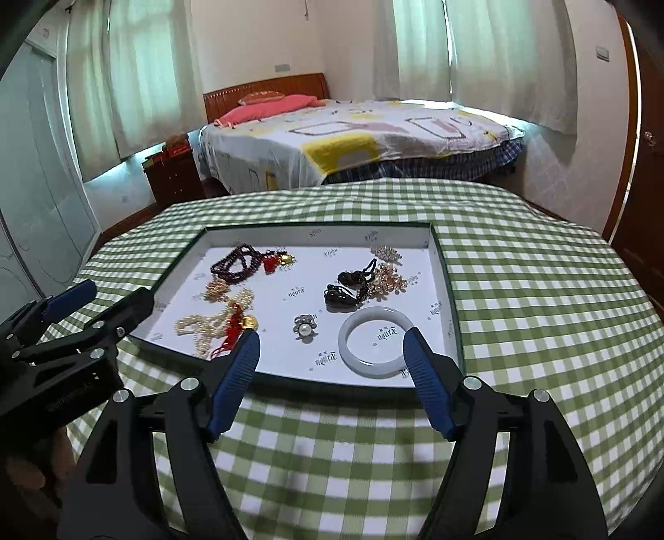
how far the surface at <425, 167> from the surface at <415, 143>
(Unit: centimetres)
approximately 10.2 centimetres

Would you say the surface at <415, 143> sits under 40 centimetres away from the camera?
no

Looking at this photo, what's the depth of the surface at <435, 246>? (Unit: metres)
approximately 0.276 metres

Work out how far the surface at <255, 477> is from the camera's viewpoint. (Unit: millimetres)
approximately 134 millimetres

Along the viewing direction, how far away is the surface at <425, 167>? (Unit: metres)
approximately 0.789 metres

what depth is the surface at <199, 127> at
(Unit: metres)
approximately 1.886 metres

